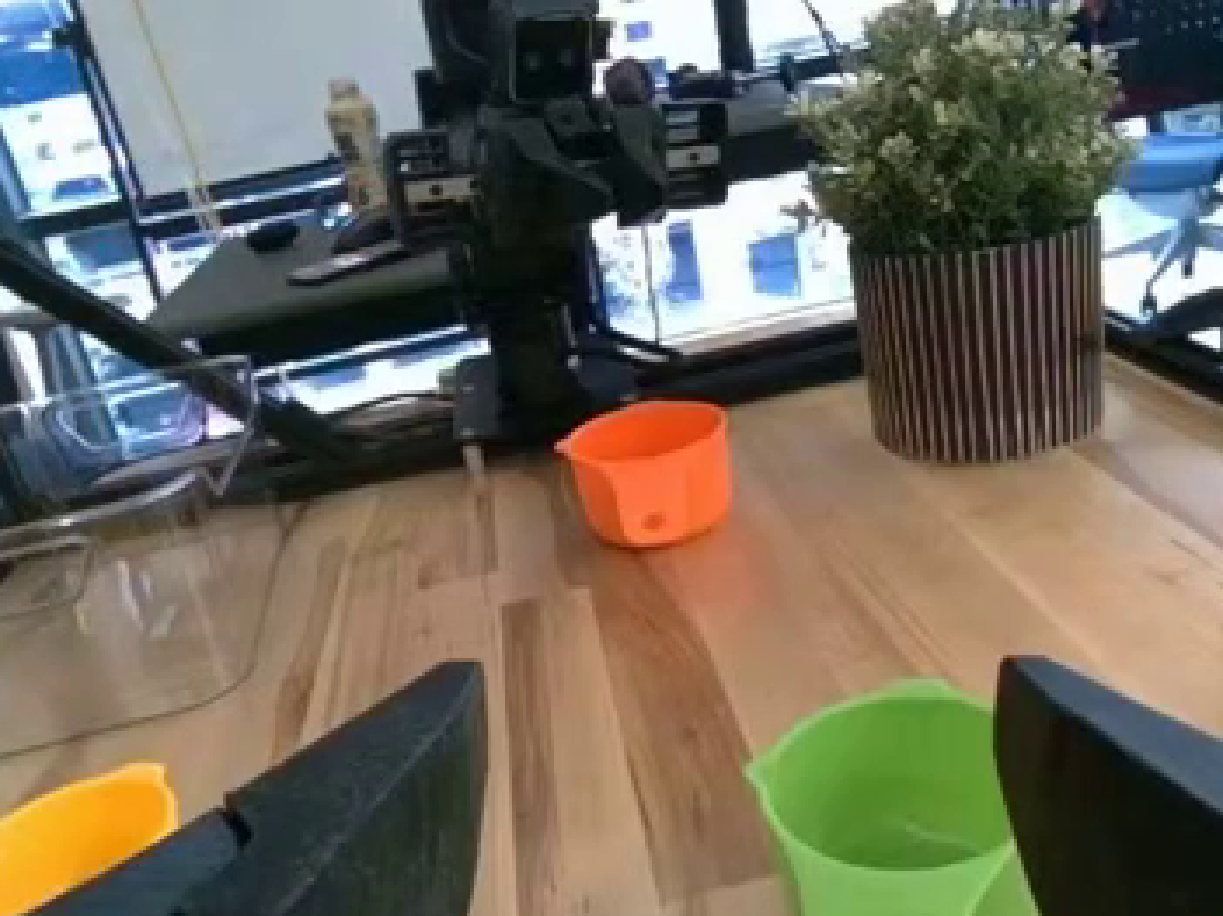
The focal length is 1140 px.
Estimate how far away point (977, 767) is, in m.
0.340
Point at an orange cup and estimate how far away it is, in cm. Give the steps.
Location: (663, 510)
Opposite edges: (582, 501), (725, 445)
Span in pixels = √((725 - 582)² + (501 - 445)²) = 154 px
Real span ≈ 7.9 cm
Depth = focal length × real span / span in pixels = 1140 × 7.9 / 154 = 58.5 cm
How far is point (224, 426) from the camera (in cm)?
71.2
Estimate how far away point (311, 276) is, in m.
1.192
